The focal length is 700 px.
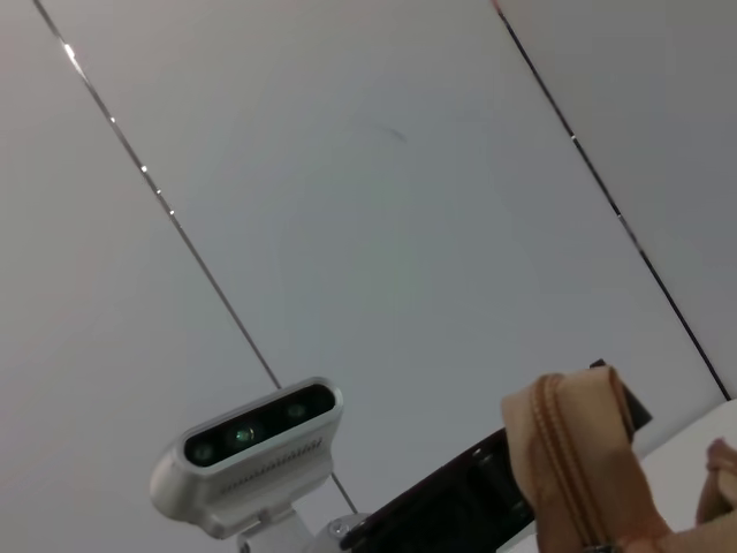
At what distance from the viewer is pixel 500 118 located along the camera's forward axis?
2.470 ft

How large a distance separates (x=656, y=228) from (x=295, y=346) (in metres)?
0.395

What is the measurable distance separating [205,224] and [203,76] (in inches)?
5.83

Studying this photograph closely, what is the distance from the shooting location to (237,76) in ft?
2.324

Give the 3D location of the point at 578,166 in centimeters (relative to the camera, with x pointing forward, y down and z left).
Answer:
(76.4, -12.2, -22.1)

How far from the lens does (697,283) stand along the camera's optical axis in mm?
725

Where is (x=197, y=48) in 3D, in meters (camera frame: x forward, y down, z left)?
(0.703, -0.229, 0.179)

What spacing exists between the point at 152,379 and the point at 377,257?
25.3cm

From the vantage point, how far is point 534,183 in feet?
2.484

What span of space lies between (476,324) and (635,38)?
31.2 centimetres

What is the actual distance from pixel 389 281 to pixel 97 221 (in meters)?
0.293

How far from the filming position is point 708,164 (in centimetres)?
61.8

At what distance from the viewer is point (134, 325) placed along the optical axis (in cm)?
68.1

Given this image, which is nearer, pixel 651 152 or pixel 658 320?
pixel 651 152

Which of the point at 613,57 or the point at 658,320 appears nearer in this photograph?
the point at 613,57

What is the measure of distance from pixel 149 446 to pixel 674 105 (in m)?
0.578

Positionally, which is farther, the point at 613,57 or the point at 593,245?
the point at 593,245

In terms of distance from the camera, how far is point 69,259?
2.206 ft

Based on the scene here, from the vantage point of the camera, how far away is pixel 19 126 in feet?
2.193

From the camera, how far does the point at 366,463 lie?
71.8 cm

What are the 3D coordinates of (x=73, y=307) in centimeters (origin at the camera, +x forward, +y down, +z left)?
(67.2, 2.8, 29.0)
